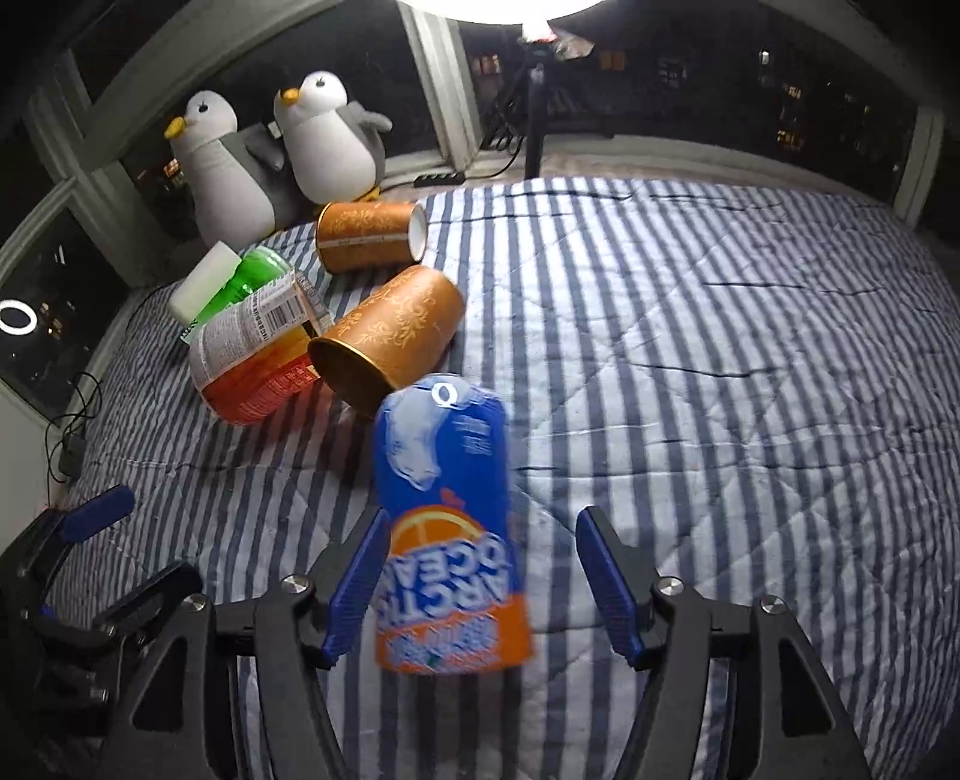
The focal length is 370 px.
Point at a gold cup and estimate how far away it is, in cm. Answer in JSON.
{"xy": [395, 336], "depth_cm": 19.1}
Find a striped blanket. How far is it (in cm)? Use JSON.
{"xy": [735, 369], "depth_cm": 20.2}
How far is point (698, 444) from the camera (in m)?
0.186
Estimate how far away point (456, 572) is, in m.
0.125
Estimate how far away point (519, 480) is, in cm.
19.9
